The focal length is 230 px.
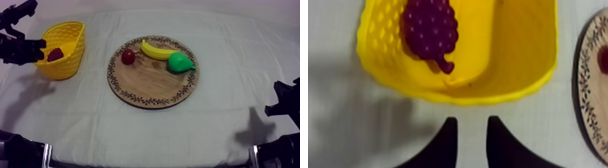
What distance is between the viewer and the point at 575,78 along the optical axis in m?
0.328

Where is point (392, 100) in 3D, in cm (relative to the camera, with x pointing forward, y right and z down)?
(29.6, -8.9, 2.2)

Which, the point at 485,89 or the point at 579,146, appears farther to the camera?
the point at 579,146

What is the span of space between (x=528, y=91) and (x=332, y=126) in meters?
0.263

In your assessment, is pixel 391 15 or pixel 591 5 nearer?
pixel 391 15

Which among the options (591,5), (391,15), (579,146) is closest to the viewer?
(391,15)

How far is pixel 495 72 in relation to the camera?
308 millimetres

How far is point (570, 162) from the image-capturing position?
0.311 metres

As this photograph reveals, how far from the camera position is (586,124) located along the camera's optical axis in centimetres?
30.7

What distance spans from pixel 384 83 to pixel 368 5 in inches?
3.24

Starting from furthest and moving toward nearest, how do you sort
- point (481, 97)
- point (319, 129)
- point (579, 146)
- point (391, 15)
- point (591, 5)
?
point (591, 5)
point (579, 146)
point (319, 129)
point (391, 15)
point (481, 97)

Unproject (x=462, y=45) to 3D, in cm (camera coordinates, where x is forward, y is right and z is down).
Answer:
(31.4, 0.6, -5.4)

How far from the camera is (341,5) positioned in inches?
11.93

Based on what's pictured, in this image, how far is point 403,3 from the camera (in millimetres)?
286

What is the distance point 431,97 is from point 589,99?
262 mm

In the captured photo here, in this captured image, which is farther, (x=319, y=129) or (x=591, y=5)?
(x=591, y=5)

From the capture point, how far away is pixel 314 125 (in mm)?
281

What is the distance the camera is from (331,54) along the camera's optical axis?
0.966 ft

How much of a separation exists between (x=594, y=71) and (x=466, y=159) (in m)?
0.247

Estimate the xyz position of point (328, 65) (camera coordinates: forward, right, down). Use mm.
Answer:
(292, -189, -26)

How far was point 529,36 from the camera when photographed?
0.258 metres

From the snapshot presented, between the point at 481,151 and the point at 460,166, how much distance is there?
36 mm

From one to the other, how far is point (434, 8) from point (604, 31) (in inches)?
11.76
